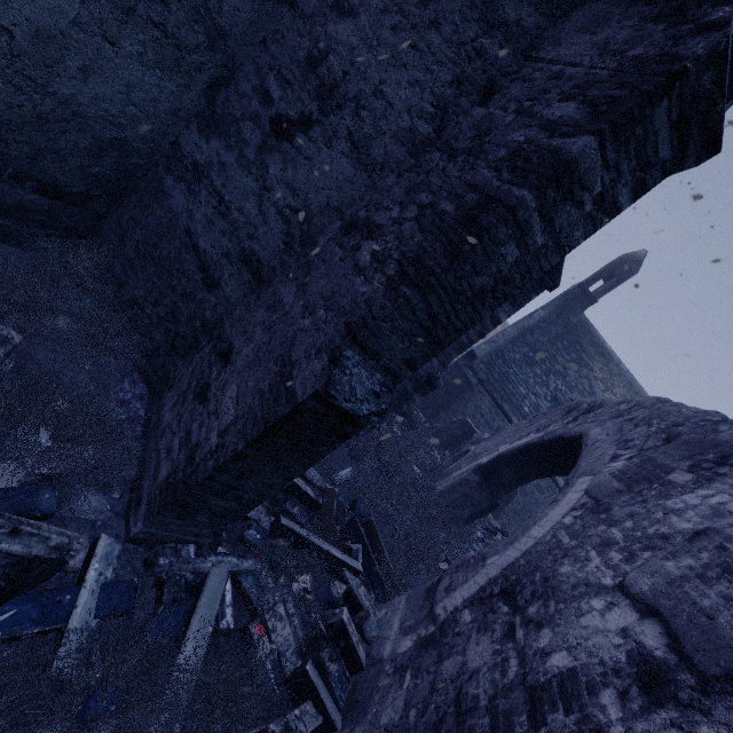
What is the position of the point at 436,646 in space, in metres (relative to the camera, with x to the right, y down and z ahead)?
(0.62, 2.48, 3.24)

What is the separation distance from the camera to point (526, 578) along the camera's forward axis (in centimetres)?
322

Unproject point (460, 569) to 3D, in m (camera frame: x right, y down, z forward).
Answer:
(1.05, 2.27, 4.09)

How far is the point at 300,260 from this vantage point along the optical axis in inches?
135

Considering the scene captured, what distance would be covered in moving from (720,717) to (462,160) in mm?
3359

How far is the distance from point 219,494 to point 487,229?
8.80ft

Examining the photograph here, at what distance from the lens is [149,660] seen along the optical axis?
96.6 inches

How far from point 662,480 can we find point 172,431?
4456 mm

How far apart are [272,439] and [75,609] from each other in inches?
60.7

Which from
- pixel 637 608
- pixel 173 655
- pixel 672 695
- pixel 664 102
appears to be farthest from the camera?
pixel 173 655

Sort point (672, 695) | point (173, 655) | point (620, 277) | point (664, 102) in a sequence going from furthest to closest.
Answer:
point (620, 277)
point (173, 655)
point (664, 102)
point (672, 695)

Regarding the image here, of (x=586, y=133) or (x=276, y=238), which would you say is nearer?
(x=586, y=133)

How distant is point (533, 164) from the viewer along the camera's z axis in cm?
228

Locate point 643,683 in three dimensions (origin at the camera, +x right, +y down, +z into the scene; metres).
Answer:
(1.38, 1.58, 1.82)

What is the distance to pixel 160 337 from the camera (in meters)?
4.02

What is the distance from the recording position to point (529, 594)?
3055mm

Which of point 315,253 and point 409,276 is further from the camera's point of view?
point 315,253

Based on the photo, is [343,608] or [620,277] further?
[620,277]

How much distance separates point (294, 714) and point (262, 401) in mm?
2350

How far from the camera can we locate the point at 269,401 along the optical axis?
2.66 m

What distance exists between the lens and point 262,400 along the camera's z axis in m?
2.72

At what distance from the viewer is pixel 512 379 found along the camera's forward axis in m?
15.7

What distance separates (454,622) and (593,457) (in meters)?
2.77
